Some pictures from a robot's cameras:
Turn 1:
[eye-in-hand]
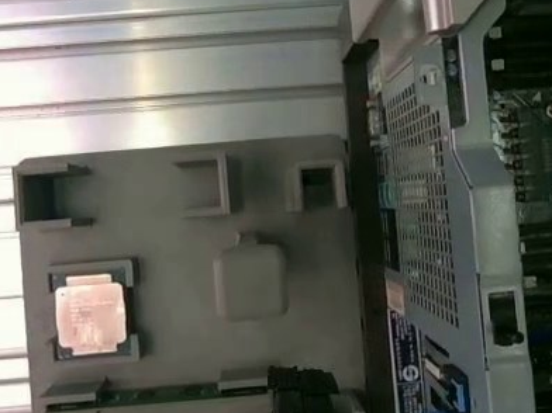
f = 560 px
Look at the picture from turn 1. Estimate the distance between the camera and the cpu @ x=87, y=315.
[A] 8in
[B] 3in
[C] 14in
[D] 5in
[C]

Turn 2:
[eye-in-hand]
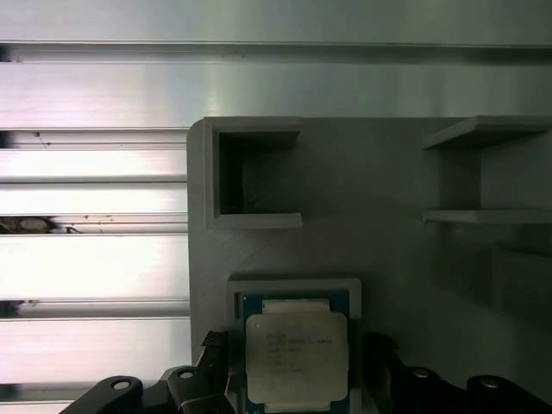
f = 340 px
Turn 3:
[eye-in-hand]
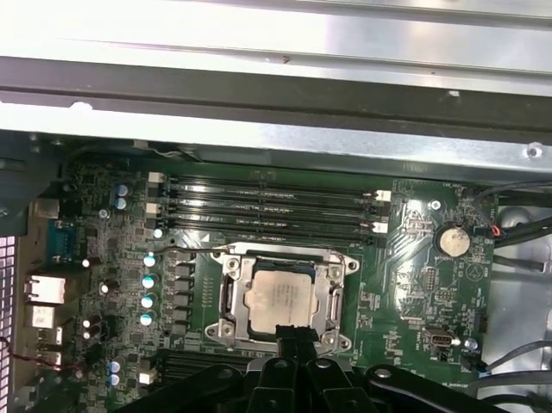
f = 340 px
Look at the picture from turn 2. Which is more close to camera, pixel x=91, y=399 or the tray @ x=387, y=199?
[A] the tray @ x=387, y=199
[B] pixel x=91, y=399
[B]

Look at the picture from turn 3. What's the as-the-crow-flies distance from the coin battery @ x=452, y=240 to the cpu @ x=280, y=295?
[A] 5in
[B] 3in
[A]

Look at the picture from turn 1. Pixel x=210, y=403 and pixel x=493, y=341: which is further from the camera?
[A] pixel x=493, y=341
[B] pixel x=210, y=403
[B]

